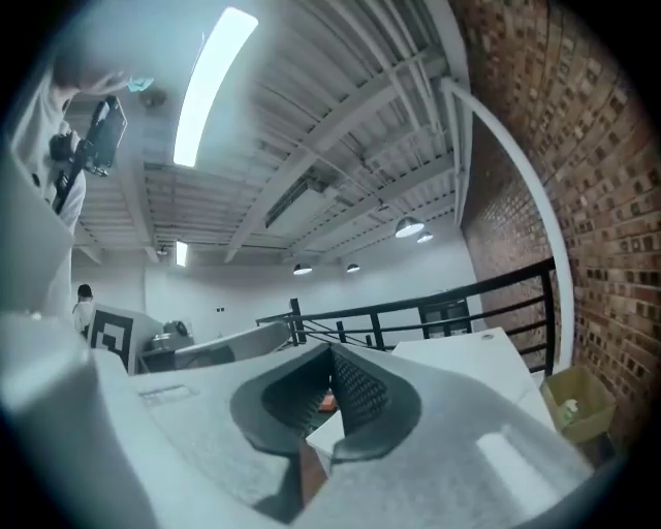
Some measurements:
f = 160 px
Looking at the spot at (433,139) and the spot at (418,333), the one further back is the spot at (418,333).
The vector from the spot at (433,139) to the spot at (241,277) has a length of 5.61 meters.
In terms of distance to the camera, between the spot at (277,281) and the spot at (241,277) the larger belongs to the spot at (277,281).
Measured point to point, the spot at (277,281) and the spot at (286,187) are 3.78 meters apart.
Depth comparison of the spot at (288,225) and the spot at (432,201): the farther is the spot at (432,201).
